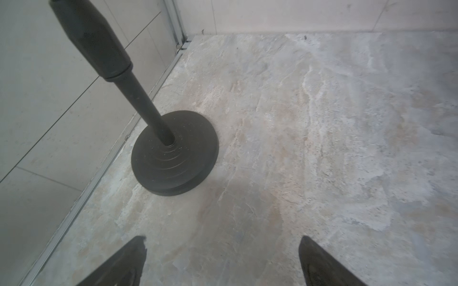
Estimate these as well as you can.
How far are the pincers' tips from the black stand at [175, 147]? Measure in inches. A rough figure will do.
=> 5 inches
